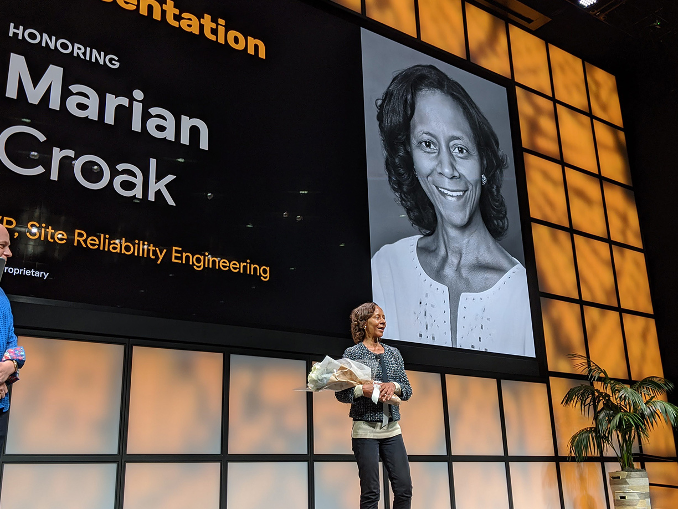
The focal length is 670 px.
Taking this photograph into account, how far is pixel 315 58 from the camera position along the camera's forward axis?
5703 millimetres

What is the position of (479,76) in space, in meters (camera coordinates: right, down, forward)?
(1.47, -1.86, 7.06)

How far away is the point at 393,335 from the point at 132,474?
2.21 m

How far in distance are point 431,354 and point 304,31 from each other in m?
2.90

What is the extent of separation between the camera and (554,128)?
784cm

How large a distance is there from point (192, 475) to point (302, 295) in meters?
1.43

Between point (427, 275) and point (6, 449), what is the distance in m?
3.44

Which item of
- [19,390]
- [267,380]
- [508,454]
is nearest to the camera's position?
[19,390]

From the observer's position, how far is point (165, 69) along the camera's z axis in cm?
483

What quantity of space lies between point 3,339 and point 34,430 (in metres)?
1.80

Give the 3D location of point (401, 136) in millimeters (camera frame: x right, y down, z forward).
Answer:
(568, -1069, 6132)

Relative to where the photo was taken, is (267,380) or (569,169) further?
(569,169)

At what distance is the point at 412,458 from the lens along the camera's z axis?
540cm

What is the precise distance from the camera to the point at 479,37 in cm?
748

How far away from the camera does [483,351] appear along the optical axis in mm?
5862

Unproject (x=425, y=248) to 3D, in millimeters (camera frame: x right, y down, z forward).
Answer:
(762, -50, 5888)

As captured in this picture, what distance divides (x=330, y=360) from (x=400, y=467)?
25.0 inches

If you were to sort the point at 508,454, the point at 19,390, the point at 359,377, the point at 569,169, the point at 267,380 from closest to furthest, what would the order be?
1. the point at 359,377
2. the point at 19,390
3. the point at 267,380
4. the point at 508,454
5. the point at 569,169

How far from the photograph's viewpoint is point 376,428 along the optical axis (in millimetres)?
3193

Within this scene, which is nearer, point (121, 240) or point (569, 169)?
point (121, 240)

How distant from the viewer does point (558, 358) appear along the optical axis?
6823mm

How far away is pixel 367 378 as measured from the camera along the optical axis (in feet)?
10.2

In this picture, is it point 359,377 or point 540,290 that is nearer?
point 359,377
